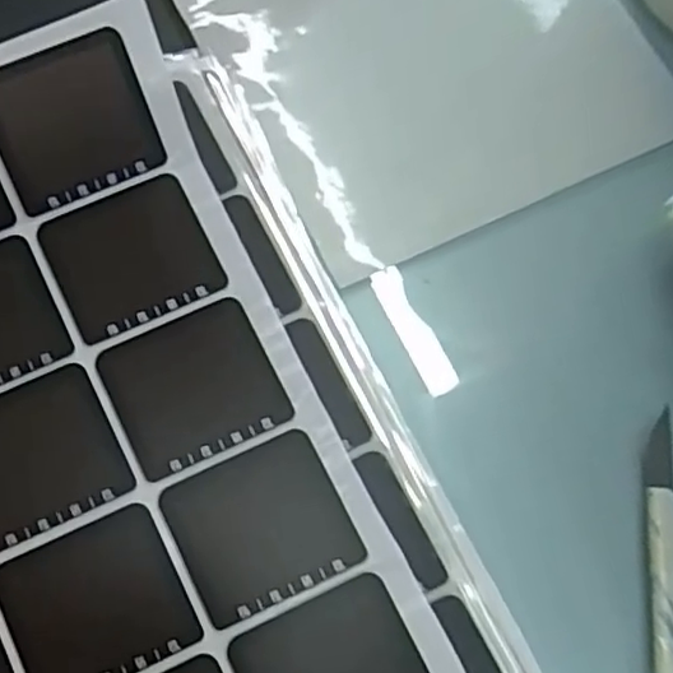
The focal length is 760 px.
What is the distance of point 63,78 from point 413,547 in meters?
0.200

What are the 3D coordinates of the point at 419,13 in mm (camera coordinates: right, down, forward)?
(41, -178, 465)

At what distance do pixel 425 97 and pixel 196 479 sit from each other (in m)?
0.358

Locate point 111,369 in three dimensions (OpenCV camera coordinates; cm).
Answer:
(-7.9, 1.2, 25.4)

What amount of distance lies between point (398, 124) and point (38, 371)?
365 millimetres

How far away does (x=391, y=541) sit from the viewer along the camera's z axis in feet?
0.829

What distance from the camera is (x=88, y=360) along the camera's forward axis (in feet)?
0.829

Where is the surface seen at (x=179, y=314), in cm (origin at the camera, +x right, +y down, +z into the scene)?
(-5.7, -0.7, 26.4)

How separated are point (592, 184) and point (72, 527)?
0.878 ft

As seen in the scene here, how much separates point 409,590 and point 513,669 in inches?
1.60

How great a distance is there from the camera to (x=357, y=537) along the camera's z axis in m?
0.250

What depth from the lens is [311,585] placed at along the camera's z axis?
0.795ft

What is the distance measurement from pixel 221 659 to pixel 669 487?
0.636ft

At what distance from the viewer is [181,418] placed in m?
0.251

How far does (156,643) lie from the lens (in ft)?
0.745

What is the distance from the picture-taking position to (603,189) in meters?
0.368

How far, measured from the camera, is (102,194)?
271 mm

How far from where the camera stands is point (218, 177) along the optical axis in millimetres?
284
